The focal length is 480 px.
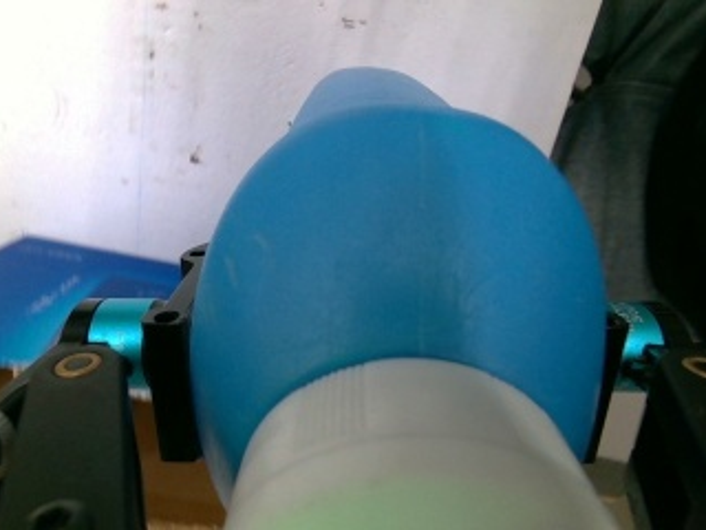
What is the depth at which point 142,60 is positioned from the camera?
32.4 cm

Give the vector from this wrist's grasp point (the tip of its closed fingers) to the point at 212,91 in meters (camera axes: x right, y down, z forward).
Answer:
(-0.102, -0.131, 0.220)

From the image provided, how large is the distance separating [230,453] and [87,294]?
0.916ft

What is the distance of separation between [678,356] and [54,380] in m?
0.096

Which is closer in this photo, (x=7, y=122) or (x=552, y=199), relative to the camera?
(x=552, y=199)

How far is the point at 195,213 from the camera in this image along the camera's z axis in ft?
1.196

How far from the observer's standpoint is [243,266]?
70mm

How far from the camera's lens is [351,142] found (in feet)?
0.233

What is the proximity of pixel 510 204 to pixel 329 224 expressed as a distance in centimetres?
2.7

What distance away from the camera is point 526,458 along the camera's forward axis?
5.1 cm

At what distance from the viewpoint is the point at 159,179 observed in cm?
35.4

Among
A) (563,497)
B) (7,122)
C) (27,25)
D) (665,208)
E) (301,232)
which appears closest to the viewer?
(563,497)

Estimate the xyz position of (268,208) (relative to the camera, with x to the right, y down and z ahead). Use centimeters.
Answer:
(-1.3, -0.8, 7.1)

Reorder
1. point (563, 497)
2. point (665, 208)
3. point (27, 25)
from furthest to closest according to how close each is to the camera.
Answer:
point (665, 208)
point (27, 25)
point (563, 497)

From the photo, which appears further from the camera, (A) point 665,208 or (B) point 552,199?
(A) point 665,208

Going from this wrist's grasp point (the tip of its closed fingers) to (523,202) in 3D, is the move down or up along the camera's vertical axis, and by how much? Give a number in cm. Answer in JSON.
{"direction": "up", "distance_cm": 1.7}

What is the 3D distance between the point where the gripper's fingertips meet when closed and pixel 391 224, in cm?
4.8

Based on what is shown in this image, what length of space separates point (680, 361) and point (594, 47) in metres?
0.484

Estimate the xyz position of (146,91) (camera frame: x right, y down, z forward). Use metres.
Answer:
(-0.148, -0.124, 0.332)

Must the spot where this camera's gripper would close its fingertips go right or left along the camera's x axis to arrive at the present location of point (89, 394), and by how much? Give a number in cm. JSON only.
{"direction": "left", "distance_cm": 3.9}

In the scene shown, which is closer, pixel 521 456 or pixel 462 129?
pixel 521 456

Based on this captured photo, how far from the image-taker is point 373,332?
2.56 inches

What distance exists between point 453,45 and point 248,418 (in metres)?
0.328

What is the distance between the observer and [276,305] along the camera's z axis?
6.8 cm

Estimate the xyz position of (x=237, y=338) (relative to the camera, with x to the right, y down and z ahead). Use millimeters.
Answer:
(-17, 11, 69)

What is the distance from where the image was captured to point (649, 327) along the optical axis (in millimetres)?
91

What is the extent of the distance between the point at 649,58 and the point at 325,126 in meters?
0.475
